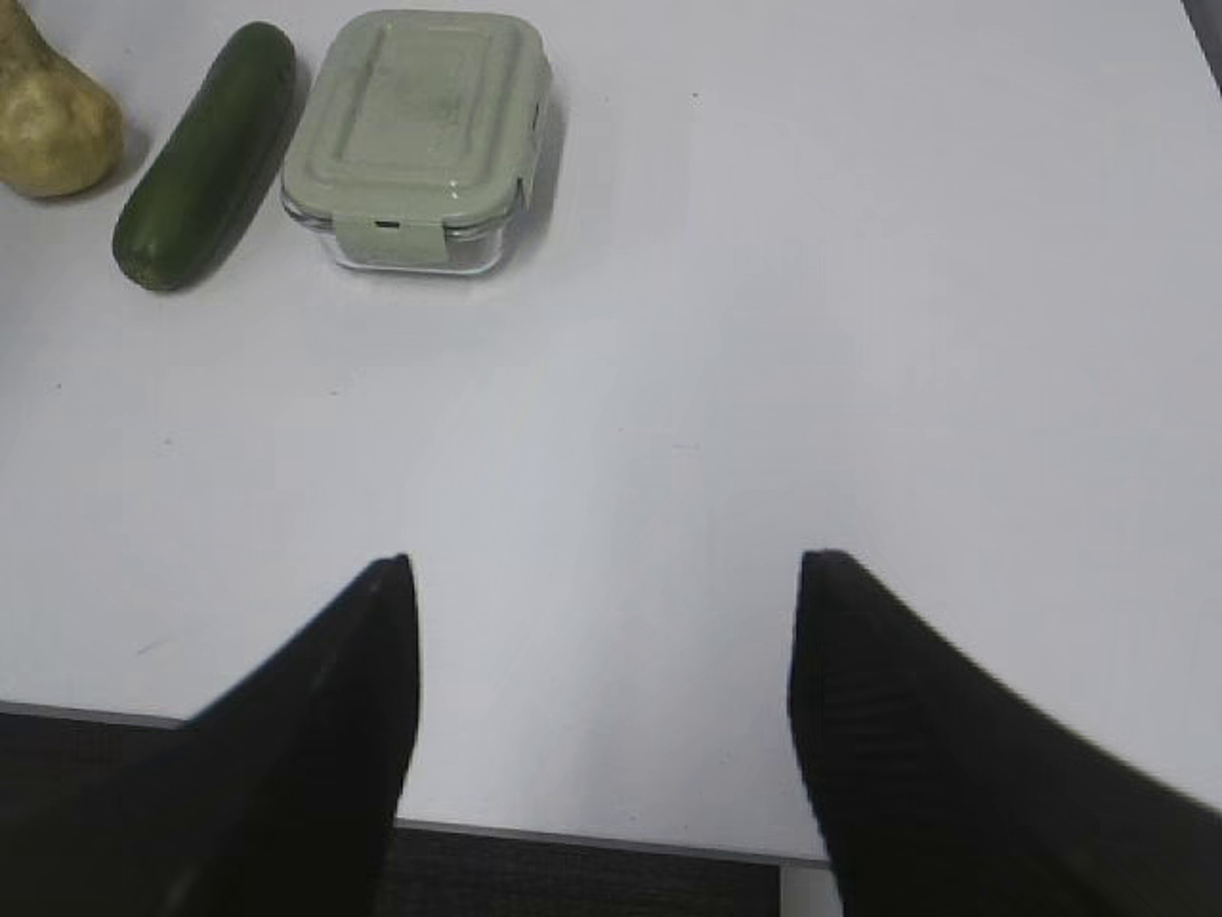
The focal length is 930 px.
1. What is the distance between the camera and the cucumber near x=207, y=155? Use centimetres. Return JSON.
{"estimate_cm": 42.4}
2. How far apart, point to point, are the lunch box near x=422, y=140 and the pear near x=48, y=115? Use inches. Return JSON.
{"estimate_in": 7.1}
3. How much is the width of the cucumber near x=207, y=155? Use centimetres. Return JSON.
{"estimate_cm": 4.9}
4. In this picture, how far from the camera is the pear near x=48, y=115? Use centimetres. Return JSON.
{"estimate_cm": 42.9}
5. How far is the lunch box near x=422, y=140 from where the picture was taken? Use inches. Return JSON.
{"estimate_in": 15.5}
